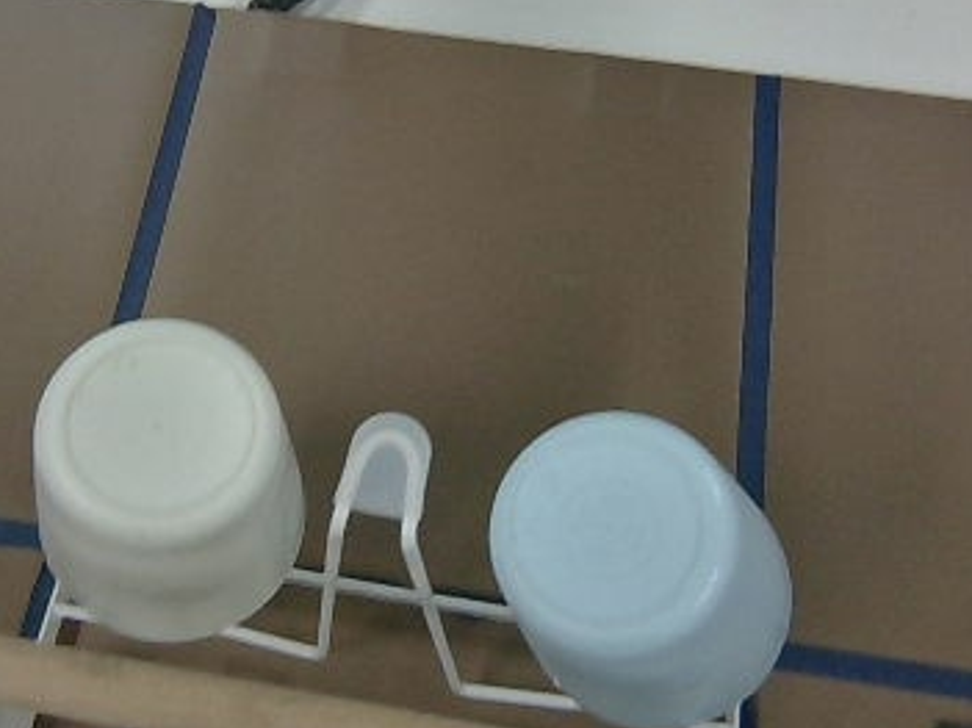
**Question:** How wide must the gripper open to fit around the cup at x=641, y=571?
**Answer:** 3.1 inches

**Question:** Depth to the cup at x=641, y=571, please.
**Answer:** 11.5 inches

